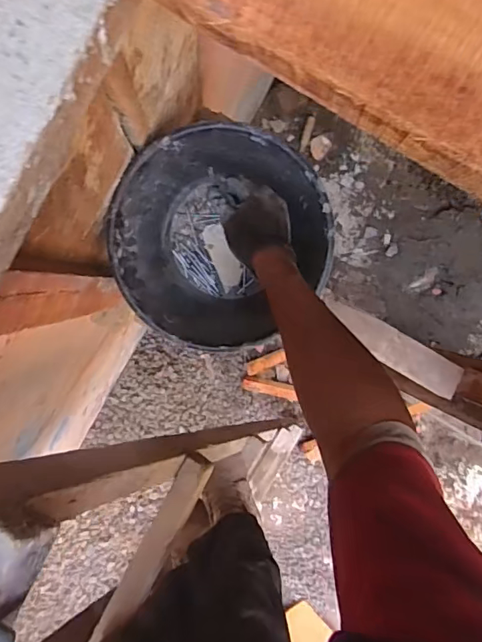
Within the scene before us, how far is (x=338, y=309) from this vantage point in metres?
0.820

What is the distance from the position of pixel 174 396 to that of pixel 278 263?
64.62 inches

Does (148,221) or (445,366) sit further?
(445,366)

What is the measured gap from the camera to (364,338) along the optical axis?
84.0 centimetres

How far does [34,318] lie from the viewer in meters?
0.443

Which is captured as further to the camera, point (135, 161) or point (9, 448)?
point (9, 448)

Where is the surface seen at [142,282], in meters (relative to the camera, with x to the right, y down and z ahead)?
(-0.132, -0.051, 0.684)

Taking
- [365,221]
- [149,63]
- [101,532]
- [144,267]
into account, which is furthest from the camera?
[365,221]

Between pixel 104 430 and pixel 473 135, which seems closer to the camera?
pixel 473 135

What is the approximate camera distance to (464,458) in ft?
8.171

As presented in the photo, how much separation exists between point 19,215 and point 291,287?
0.346 meters

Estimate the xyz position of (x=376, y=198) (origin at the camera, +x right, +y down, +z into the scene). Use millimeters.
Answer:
(598, -542, 2261)

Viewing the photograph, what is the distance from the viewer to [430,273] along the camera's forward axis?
7.491ft

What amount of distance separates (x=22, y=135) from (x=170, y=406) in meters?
1.954

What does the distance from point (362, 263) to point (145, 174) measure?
70.81 inches

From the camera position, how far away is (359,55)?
6.46 inches

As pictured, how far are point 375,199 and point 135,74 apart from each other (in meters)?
1.936

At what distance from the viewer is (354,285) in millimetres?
2336

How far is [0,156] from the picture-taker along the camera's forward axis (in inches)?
8.47

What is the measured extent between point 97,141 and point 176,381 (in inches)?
67.15

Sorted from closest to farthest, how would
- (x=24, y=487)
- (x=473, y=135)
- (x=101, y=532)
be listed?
(x=473, y=135)
(x=24, y=487)
(x=101, y=532)

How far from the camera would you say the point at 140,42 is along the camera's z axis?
44.7 cm

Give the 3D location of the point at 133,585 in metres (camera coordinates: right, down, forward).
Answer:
(-0.156, 0.383, 0.739)
